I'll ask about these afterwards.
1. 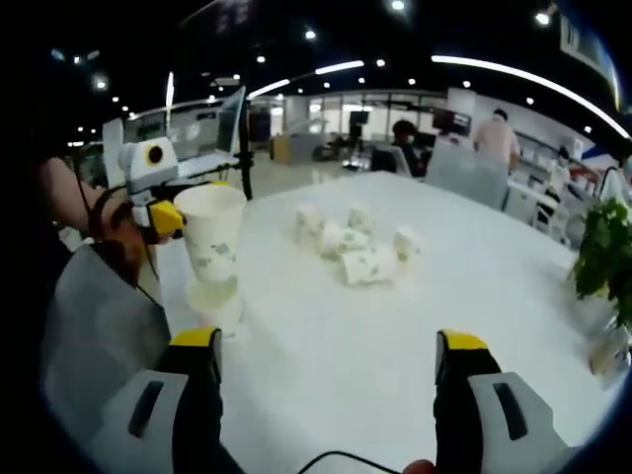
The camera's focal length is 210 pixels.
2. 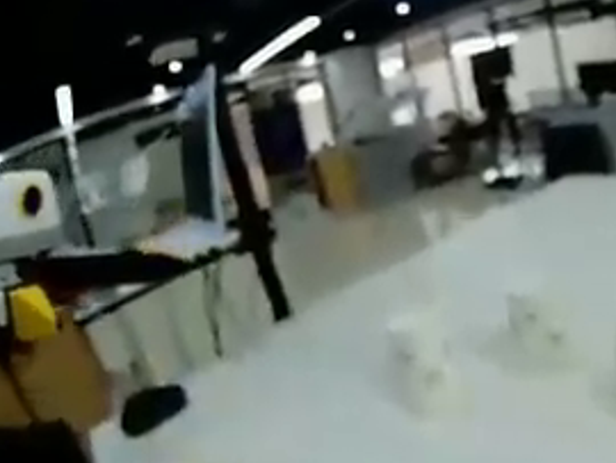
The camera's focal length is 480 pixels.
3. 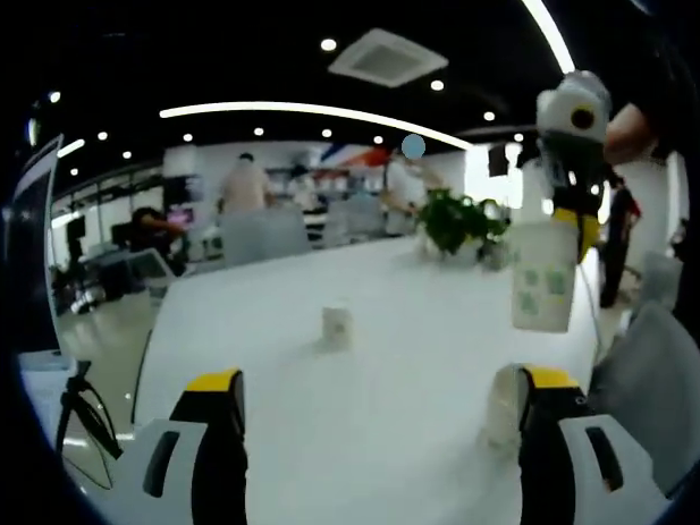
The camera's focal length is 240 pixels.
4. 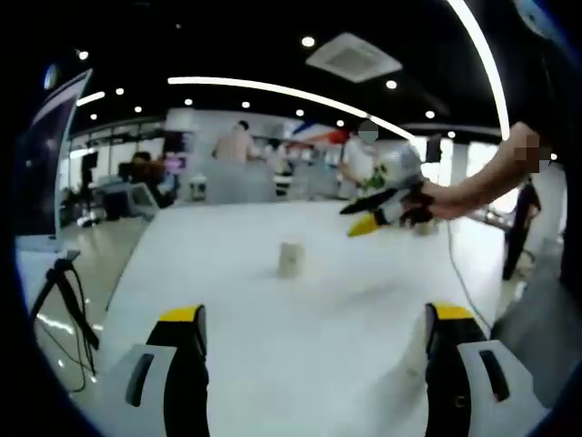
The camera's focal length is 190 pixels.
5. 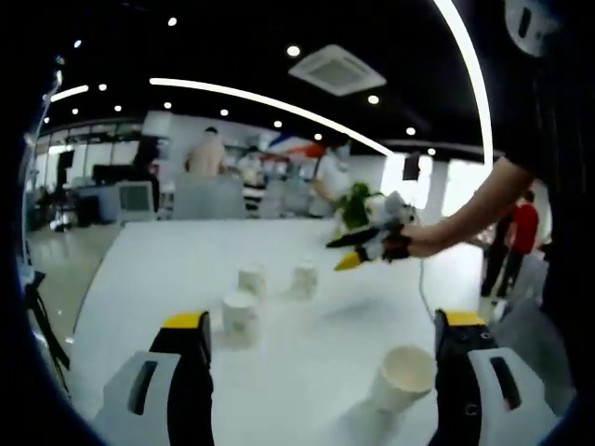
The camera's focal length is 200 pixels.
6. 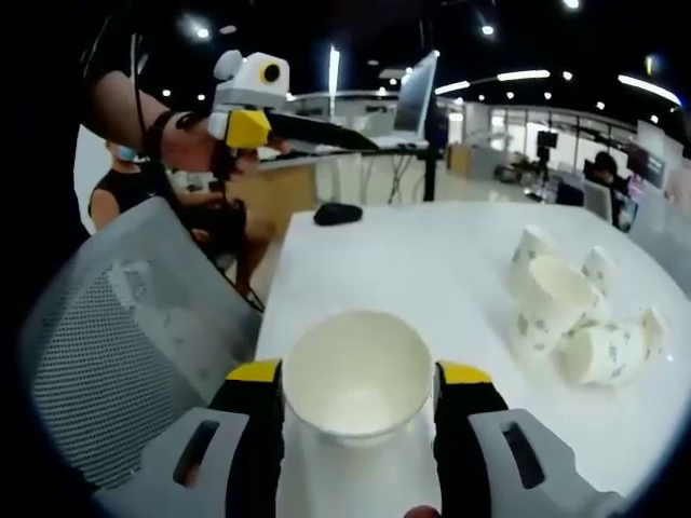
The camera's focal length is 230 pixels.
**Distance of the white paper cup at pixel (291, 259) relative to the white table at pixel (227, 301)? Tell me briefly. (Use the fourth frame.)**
Straight line: 15.6 cm.

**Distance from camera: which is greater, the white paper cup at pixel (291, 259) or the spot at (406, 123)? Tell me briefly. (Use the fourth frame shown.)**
The spot at (406, 123) is the more distant one.

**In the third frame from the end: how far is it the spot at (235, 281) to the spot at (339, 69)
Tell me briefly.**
My estimate is 282.1 cm.

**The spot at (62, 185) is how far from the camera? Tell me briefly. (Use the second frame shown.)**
Maybe 576.8 cm.

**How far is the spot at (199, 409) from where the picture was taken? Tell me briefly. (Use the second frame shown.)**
Estimated at 55.0 cm.

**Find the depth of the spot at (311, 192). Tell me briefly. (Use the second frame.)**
It's 618.9 cm away.

